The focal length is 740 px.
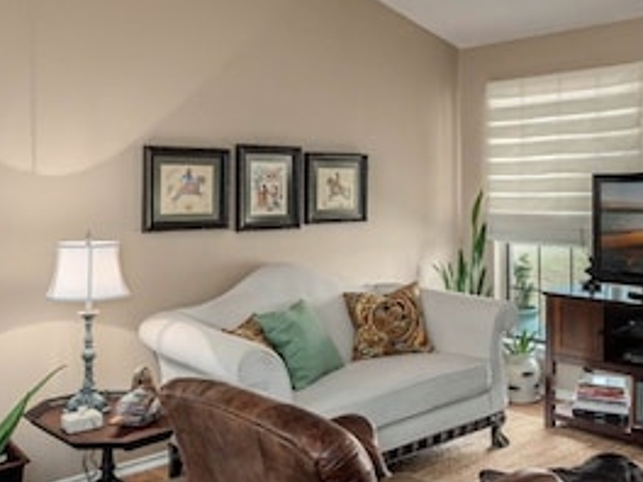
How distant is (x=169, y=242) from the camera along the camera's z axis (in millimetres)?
4001

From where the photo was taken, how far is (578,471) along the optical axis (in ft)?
12.5

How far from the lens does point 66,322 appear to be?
3664 millimetres

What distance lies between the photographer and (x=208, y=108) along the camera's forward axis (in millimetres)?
4126

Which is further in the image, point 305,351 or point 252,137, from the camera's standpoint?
point 252,137

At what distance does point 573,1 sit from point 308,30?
65.3 inches

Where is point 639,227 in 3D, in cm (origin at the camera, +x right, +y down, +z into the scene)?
(184, -8, 415)

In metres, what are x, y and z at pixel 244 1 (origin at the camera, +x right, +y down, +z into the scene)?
(-0.44, -1.39, 4.26)

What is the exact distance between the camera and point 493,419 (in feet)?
13.4

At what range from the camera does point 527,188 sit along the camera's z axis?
202 inches

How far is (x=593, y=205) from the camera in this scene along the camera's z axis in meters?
4.40

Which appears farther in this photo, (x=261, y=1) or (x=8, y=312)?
(x=261, y=1)

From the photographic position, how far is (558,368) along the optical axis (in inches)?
199

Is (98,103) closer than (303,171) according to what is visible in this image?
Yes

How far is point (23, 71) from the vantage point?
346cm

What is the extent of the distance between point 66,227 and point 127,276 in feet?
1.33

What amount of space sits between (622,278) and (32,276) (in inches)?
125

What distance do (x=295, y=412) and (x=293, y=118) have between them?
3111 mm

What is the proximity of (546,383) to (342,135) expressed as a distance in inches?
80.3

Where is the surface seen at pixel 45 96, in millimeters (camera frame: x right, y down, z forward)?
(-1297, -687, 3536)

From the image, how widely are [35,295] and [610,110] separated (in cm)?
355
